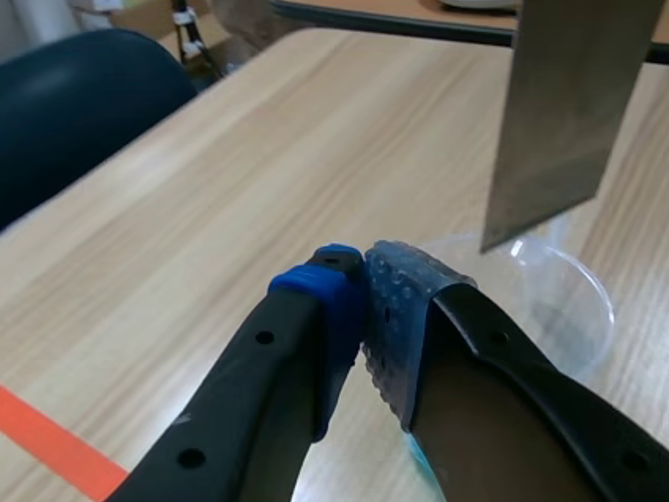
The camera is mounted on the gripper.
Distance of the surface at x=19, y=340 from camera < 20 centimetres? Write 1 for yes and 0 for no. 0
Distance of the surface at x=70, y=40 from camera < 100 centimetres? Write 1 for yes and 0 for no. 1
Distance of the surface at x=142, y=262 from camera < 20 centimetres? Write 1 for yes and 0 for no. 0
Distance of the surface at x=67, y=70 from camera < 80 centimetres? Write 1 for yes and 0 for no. 1
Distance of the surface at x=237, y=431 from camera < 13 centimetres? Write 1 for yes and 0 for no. 1
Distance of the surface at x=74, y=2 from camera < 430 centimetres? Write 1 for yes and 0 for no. 1
